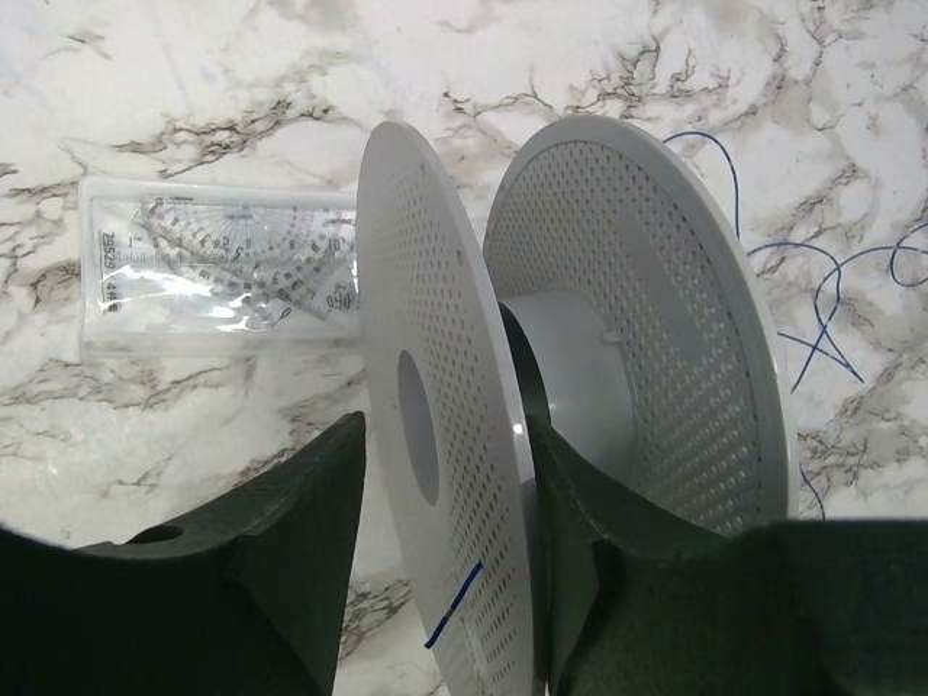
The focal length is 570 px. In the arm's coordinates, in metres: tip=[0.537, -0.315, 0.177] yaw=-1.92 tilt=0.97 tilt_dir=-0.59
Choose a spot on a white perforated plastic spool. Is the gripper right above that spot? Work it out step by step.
White perforated plastic spool: pixel (450, 419)
Where the gripper would land: (443, 427)
Offset right in the image ≈ 0.003 m
Offset up in the image ≈ 0.002 m
Image right, in the arm's axes = (cos(yaw), sin(yaw)) = (cos(-1.92), sin(-1.92)) = (-0.342, -0.940)
Image up, in the arm's axes = (-sin(yaw), cos(yaw)) = (0.940, -0.342)
Move = offset right × image right + offset up × image up = 0.003 × (-0.342, -0.940) + 0.002 × (0.940, -0.342) = (0.001, -0.004) m
New position = tip + move = (0.537, -0.315) + (0.001, -0.004) = (0.538, -0.319) m
Length of the move = √(0.001² + (-0.004)²) = 0.004 m
Lined up (within 0.02 m)? 0.004 < 0.02, so yes
